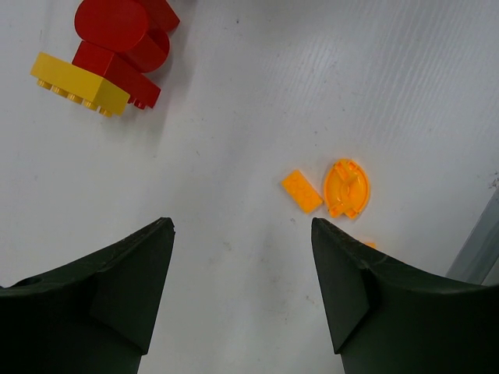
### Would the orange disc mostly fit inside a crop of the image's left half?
No

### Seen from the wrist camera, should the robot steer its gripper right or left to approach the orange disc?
Right

